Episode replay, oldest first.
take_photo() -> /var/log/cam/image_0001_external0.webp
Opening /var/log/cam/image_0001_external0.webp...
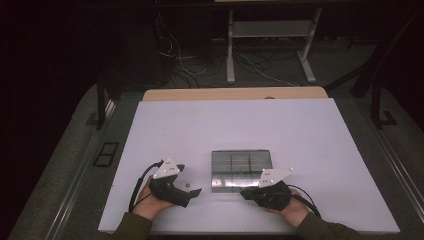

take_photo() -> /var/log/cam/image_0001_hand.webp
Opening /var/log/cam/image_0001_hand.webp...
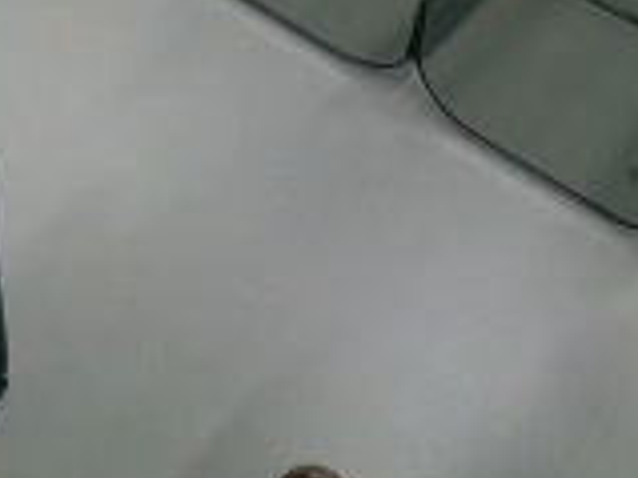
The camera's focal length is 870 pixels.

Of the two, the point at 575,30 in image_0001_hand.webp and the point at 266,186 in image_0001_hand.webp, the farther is the point at 266,186 in image_0001_hand.webp.
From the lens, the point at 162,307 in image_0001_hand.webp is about 0.15 metres away.
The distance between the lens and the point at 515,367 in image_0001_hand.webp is 0.15 metres.
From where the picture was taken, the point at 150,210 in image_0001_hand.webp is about 0.16 metres away.
